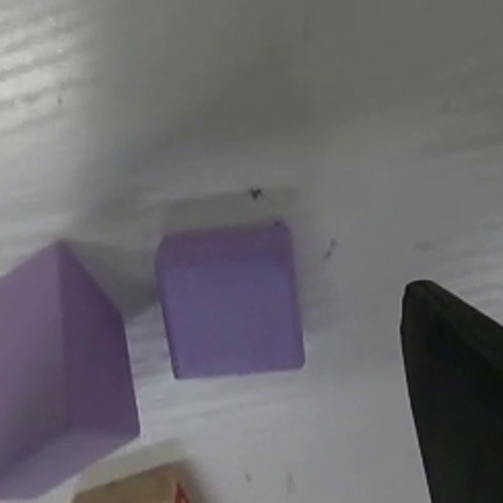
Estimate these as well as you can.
If the arm picks up objects in order from the left of the image to the right, which does it grab first, the small lilac cube seen at (231, 302) or the larger lilac block seen at (46, 374)?
(a) the small lilac cube (b) the larger lilac block
(b)
If the small lilac cube seen at (231, 302) and the larger lilac block seen at (46, 374) were both pushed rightward across the camera's view, which of the small lilac cube seen at (231, 302) or the larger lilac block seen at (46, 374) would be in the lead?
(a) the small lilac cube (b) the larger lilac block
(a)
